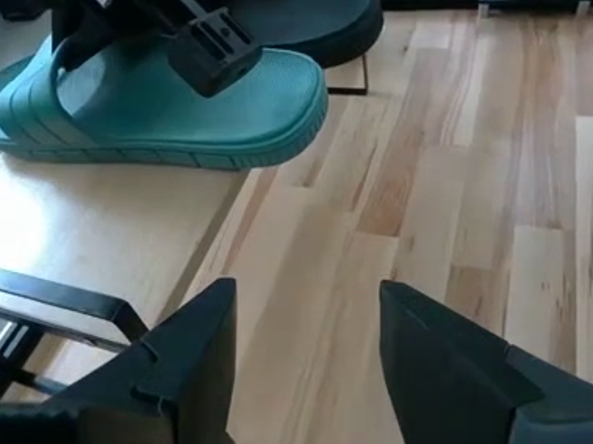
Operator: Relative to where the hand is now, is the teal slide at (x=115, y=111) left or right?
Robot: left
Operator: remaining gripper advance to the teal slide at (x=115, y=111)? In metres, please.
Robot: 0.230 m
